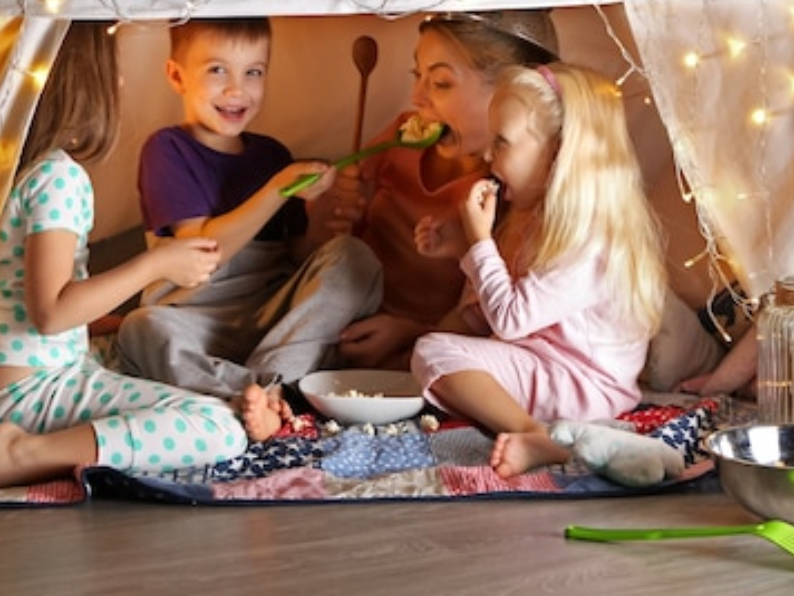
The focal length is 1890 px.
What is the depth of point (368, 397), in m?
2.650
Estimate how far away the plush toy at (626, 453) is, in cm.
238.1
